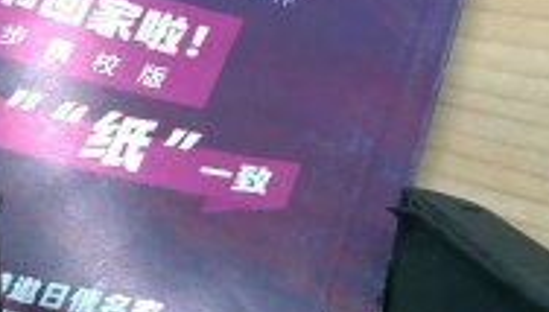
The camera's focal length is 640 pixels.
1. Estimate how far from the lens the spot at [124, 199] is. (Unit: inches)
Depth: 4.6 in.
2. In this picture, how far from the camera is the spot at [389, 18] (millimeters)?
Close to 141 mm.
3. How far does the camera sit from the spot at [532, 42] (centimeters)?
I'd say 14.4 cm.
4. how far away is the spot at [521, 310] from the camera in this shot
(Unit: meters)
Around 0.068 m.
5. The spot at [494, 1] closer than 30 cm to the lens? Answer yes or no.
yes
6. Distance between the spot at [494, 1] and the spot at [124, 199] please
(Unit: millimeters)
~92 mm
